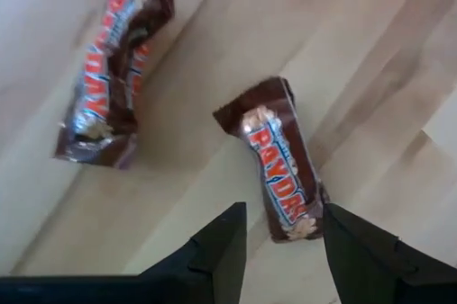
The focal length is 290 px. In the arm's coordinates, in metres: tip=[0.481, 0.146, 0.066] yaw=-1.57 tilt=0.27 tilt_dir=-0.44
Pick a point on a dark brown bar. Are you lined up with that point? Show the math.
Dark brown bar: at (275, 153)
Spot straight below the gripper: (270, 194)
Gap right in the picture ≈ 0.002 m
Gap up in the picture ≈ 0.021 m
Picture right, in the arm's axes = (cos(yaw), sin(yaw)) = (cos(-1.57), sin(-1.57)) = (0.001, -1.000)
Picture up, in the arm's axes = (-sin(yaw), cos(yaw)) = (1.000, 0.001)
Move = gap right · picture right + gap up · picture up = 0.002 · (0.001, -1.000) + 0.021 · (1.000, 0.001) = (0.021, -0.002) m
New position = tip + move = (0.481, 0.146) + (0.021, -0.002) = (0.502, 0.144) m
Distance to move = √(0.021² + (-0.002)²) = 0.021 m
Lined up (within 0.02 m)? 0.021 ≥ 0.02, so no
